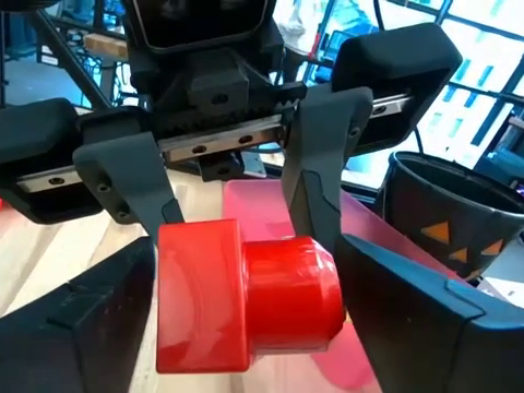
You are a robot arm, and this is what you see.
approach-axis distance from the gripper tips to the black pot seen at (x=462, y=214) ... 257 mm
the black pot seen at (x=462, y=214) side-to-side offset from the gripper axis ... 252 mm right
